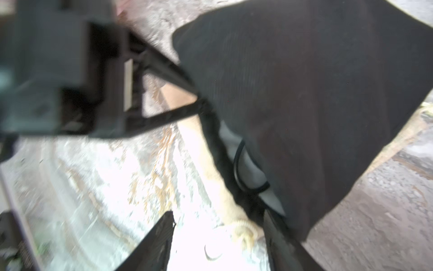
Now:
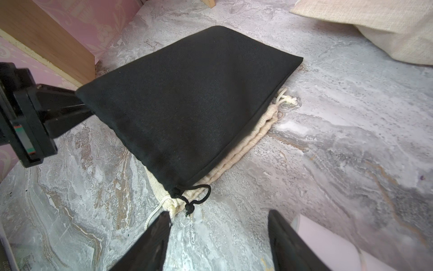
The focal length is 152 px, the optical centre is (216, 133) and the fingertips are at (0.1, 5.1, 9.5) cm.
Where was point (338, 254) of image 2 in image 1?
out of view
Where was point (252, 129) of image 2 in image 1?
[379, 149]
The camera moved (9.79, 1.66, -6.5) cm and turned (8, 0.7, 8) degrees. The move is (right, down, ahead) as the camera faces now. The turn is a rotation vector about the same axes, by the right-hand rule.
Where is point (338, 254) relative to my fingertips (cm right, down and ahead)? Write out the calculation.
In image 1: out of view, so can't triangulate
Estimated depth ≈ 10.0 cm
Right of the camera ≈ 8.0 cm
Down from the camera ≈ 7.5 cm
Offset = (right, down, depth) - fingertips = (8.0, 7.5, 10.0) - (0.1, 5.1, 9.5) = (7.9, 2.4, 0.5) cm
Between the fingers? no
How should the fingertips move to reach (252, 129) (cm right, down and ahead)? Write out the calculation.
In image 1: (379, 149)
Lens distortion: small
Corrected for the turn = (379, 149) rotated by (-8, -0.7, -8) degrees = (379, 147)
Shift in x = 379 - 252 = 127 px
Pixels from centre = 379 - 216 = 163 px
Depth = (focal length * move right - pixels from centre * move ahead) / shift = (152 * 9.79 - 163 * (-6.5)) / 127 = (1488.08 - (-1059.5)) / 127 = 2547.58 / 127 = 20.1 cm
Right of the camera = (x - centre x) * depth / focal length = (252 - 216) * 20.1 / 152 = 4.8 cm
Down from the camera = (y - centre y) * depth / focal length = (129 - 133) * 20.1 / 152 = -0.5 cm
Offset = (right, down, depth) - fingertips = (4.8, -0.5, 20.1) - (0.1, 5.1, 9.5) = (4.7, -5.6, 10.6) cm
Between the fingers? no
